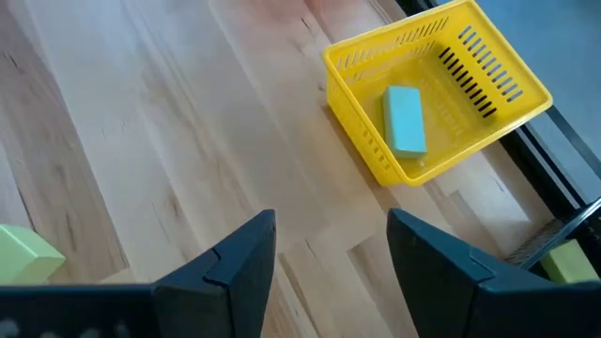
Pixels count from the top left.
How far away does the surface at (119, 208) sit from the point where this was shot? [centimetres] Digits only. 21.0
Depth to the teal bar at (404, 119), please. [centimetres] Digits only. 25.3
Check which of the surface at (321, 262) and the surface at (428, 108) is farther from the camera. surface at (428, 108)
Of the surface at (488, 119) and the surface at (336, 214), is the latter farther from the camera? No.
